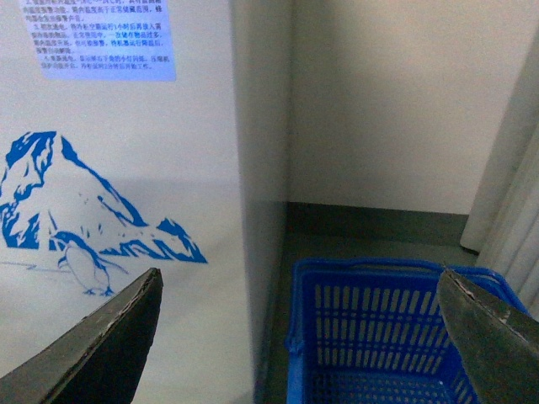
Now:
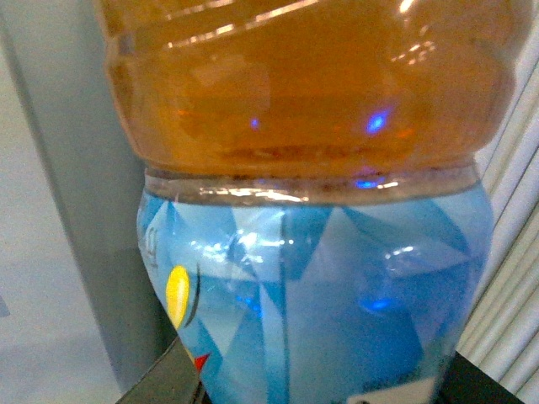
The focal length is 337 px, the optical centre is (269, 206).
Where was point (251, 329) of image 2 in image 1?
out of view
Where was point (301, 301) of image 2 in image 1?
out of view
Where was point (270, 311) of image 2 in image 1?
out of view
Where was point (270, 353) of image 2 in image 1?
out of view
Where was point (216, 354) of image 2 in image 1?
out of view
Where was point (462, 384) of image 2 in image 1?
on the gripper
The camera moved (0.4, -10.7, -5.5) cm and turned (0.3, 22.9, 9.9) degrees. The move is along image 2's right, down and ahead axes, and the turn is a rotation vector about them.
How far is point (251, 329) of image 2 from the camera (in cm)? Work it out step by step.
In image 1: out of view, so can't triangulate
Depth ~ 6.8 cm
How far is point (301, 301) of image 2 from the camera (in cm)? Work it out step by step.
In image 1: out of view, so can't triangulate
Depth ~ 7.1 cm
